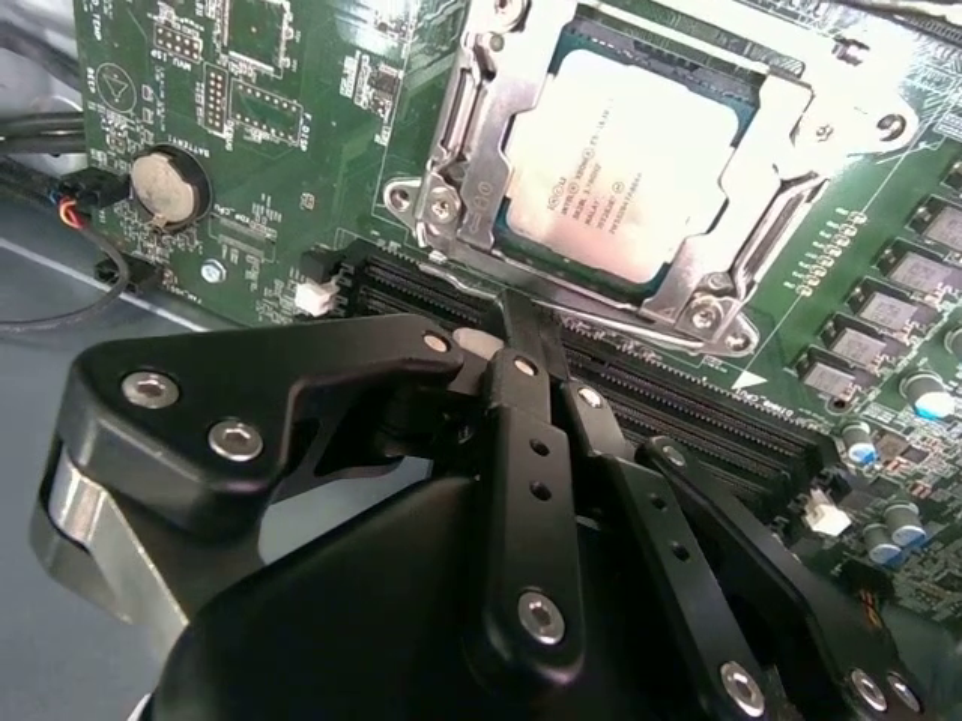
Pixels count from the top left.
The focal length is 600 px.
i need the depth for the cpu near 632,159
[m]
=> It's roughly 0.129m from the lens.
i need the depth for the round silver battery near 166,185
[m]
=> It's roughly 0.166m from the lens.
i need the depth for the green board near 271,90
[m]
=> It's roughly 0.150m from the lens.
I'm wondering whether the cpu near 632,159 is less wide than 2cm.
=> Nope.
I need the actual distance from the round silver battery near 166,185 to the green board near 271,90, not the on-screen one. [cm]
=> Approximately 4.3cm.
